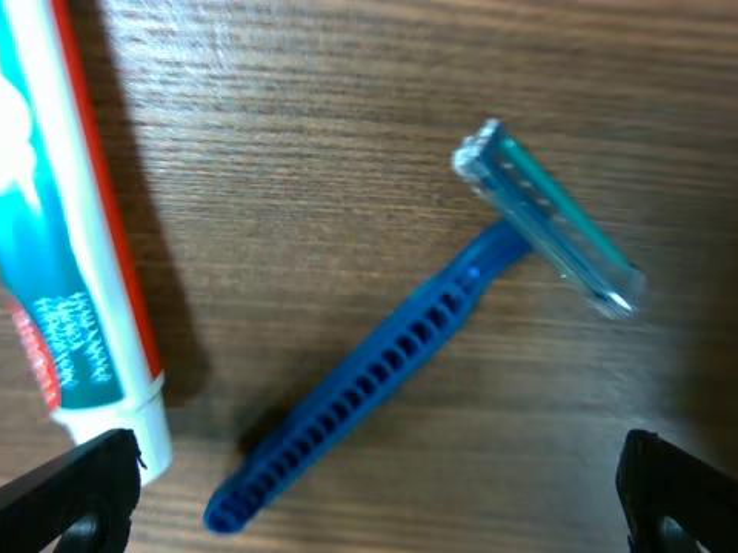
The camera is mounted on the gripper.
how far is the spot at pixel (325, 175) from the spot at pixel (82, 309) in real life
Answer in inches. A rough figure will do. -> approx 2 in
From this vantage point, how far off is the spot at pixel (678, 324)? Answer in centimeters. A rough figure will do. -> Estimated at 11 cm.
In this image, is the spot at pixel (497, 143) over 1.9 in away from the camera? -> Yes.
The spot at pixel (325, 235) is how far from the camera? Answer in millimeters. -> Estimated at 106 mm.
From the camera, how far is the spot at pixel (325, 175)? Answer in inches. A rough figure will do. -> Approximately 4 in.
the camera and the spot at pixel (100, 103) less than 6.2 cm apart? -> No.
